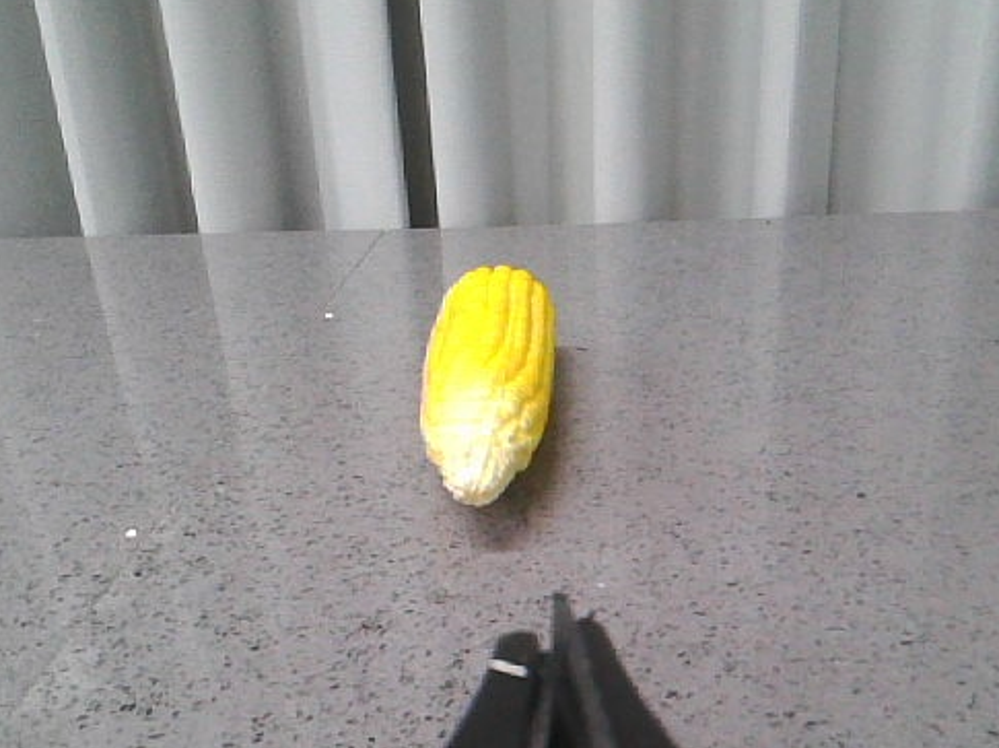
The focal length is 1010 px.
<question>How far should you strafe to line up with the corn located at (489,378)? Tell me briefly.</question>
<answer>Should be 2.1cm left.</answer>
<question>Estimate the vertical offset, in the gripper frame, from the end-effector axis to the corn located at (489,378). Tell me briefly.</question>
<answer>You'd move 3.3cm down.</answer>
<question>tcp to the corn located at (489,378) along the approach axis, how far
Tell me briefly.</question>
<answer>Approx. 22.5cm.</answer>
